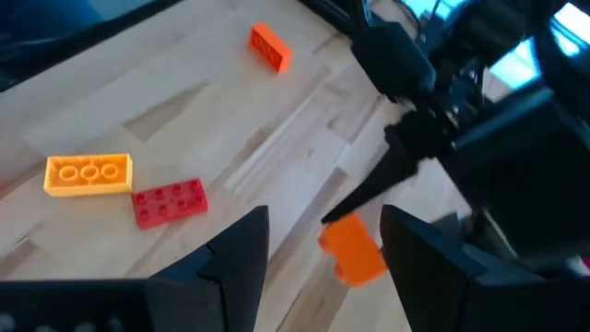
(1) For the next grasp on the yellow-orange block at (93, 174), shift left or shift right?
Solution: Confirmed: left.
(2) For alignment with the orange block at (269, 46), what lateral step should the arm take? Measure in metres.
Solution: 0.053 meters left or so.
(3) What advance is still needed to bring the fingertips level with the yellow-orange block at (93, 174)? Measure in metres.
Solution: 0.160 meters.
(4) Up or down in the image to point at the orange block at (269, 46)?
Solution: Shift up, then it points at the orange block at (269, 46).
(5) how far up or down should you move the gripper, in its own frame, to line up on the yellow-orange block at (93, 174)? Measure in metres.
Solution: For the arm to point straight at the yellow-orange block at (93, 174), its up/down shift in the gripper's frame is 0.047 meters down.
